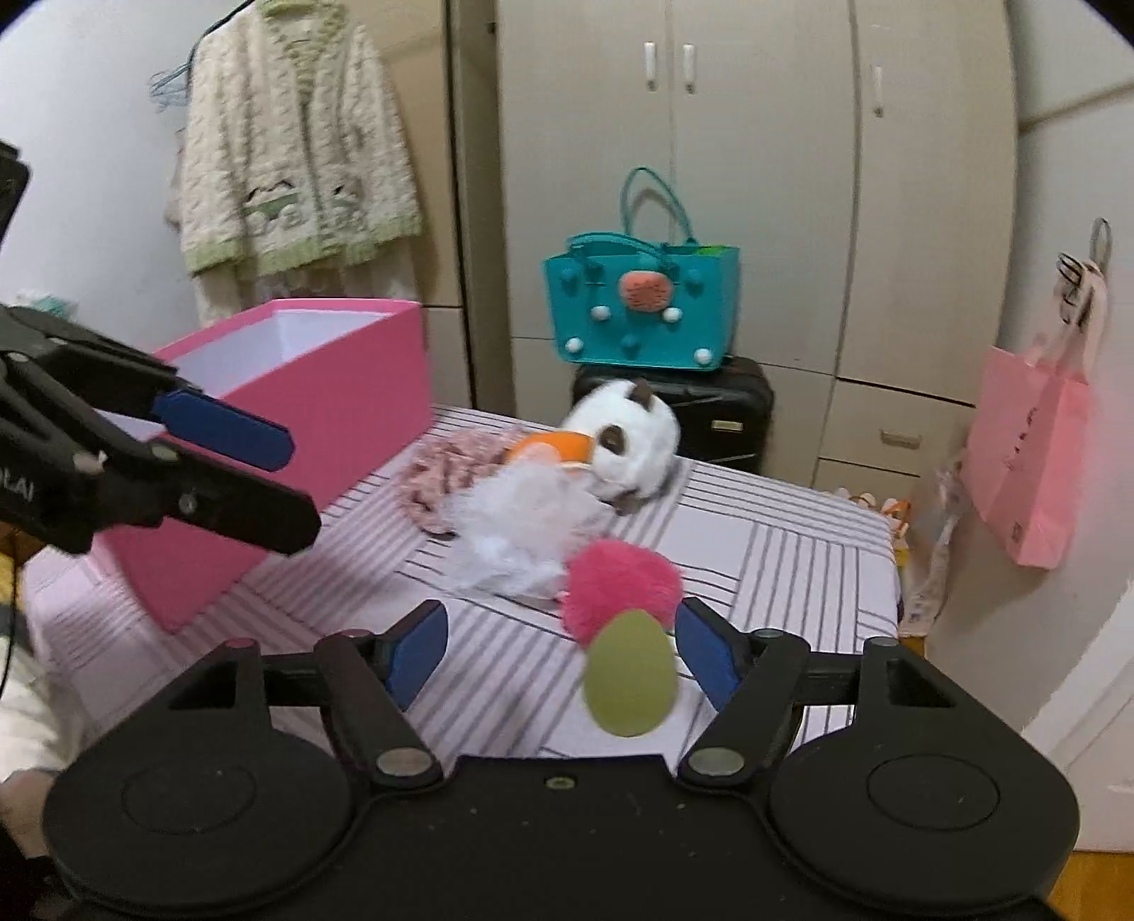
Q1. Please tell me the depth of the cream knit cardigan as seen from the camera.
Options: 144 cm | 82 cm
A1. 82 cm

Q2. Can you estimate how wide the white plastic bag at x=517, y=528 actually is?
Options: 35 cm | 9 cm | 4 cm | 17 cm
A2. 9 cm

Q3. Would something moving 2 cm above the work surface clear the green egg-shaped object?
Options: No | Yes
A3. No

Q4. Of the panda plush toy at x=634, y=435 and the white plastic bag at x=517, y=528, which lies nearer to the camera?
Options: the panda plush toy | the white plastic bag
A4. the white plastic bag

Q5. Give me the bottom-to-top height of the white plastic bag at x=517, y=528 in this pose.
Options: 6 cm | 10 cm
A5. 6 cm

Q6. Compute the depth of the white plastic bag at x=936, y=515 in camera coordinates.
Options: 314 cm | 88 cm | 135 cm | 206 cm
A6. 88 cm

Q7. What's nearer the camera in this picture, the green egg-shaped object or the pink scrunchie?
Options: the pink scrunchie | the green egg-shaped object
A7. the green egg-shaped object

